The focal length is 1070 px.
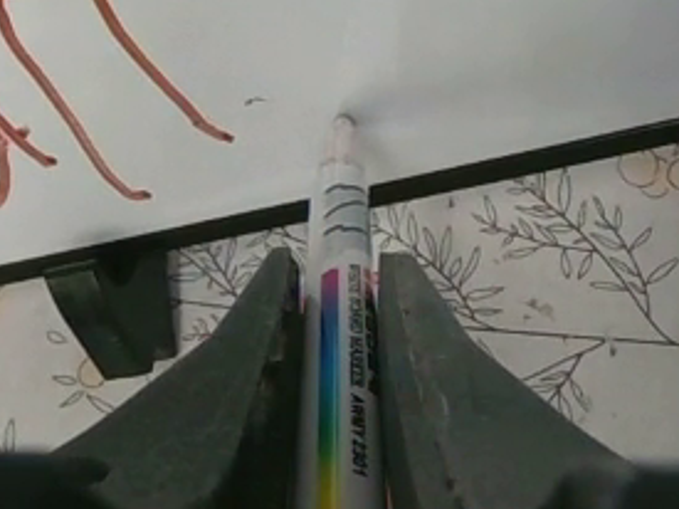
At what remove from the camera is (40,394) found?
27.3 cm

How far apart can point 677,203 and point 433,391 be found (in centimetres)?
15.2

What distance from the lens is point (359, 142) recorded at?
0.690 feet

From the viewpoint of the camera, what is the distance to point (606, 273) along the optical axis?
23.3cm

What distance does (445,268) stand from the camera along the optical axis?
24.5 centimetres

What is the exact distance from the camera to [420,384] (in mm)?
98

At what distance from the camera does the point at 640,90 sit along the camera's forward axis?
20.0cm

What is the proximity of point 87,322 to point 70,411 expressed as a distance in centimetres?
3.8

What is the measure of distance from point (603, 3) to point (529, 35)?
15mm

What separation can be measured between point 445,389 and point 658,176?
0.153m

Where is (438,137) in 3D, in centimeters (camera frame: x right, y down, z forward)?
(2.0, -2.4, 21.4)

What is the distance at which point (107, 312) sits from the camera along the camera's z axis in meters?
0.239

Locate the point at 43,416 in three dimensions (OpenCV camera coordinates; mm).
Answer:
(-74, 40, 272)

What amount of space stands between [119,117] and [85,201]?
2.6 centimetres

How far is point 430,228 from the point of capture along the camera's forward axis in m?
0.248

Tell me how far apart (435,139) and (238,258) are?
69 millimetres

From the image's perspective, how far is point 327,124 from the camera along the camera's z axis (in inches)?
8.47

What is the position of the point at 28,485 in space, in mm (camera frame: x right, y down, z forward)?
(-10, 7, 36)
